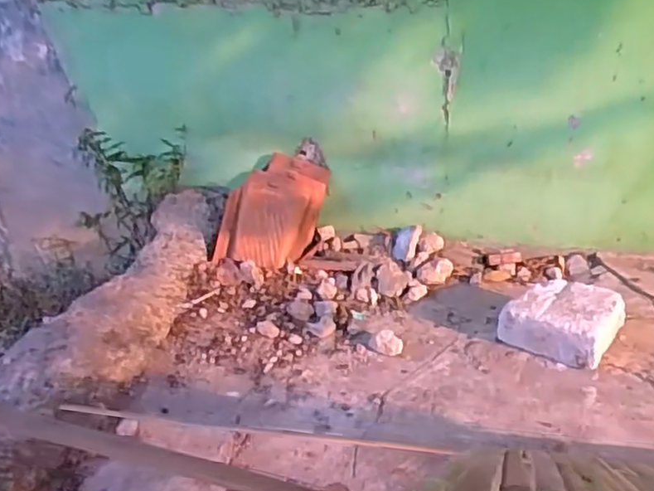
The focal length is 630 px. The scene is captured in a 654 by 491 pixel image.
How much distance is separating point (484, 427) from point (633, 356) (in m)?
0.402

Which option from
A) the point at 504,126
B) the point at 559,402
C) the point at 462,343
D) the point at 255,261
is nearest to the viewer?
the point at 559,402

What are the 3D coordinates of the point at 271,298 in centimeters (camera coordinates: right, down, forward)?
(-15.0, 15.0, 174.4)

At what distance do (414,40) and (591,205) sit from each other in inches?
25.02

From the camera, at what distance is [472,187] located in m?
1.773

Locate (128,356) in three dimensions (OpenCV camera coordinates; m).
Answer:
(-0.486, 0.276, 1.572)

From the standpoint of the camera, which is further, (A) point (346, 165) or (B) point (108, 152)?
(B) point (108, 152)

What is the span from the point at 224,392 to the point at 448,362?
529mm

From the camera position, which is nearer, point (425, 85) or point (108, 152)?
point (425, 85)

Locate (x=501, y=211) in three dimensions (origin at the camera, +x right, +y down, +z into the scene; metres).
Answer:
(0.494, -0.095, 1.765)

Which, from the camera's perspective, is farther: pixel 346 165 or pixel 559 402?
pixel 346 165

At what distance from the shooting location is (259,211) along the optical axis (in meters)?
1.883

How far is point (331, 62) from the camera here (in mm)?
1740

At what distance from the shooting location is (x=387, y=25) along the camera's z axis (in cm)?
164.1

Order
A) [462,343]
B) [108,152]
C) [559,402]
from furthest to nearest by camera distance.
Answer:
[108,152] > [462,343] > [559,402]

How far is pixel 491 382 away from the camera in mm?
1350

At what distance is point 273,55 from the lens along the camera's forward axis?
5.960ft

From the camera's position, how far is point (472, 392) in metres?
1.335

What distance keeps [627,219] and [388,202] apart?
66.4cm

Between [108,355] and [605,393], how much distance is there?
114.2 cm

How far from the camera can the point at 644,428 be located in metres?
1.156

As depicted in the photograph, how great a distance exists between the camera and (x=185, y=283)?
181.4cm

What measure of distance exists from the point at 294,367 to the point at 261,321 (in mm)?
210
